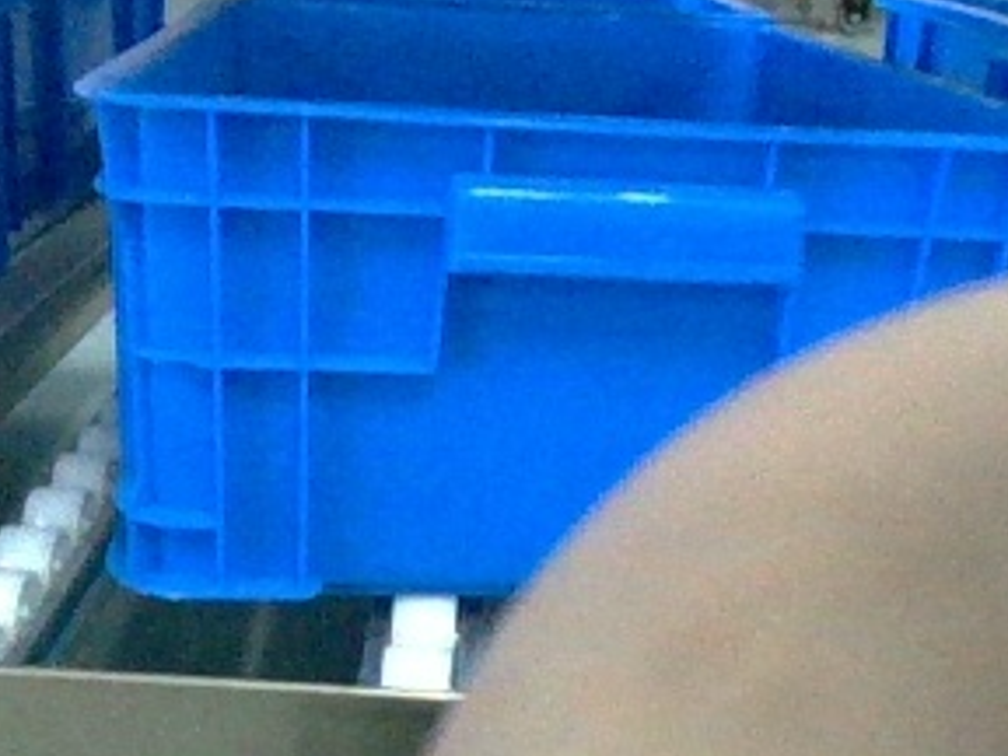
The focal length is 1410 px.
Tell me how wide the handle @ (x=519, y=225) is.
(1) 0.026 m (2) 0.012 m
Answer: (1) 0.026 m
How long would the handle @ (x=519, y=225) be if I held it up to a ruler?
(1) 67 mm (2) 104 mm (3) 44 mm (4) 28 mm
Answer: (2) 104 mm
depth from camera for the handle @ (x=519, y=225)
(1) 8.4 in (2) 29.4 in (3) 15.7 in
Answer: (3) 15.7 in
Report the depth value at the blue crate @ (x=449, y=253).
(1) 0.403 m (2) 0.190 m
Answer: (1) 0.403 m
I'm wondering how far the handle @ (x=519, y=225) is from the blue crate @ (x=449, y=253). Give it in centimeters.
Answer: 2.2 cm.
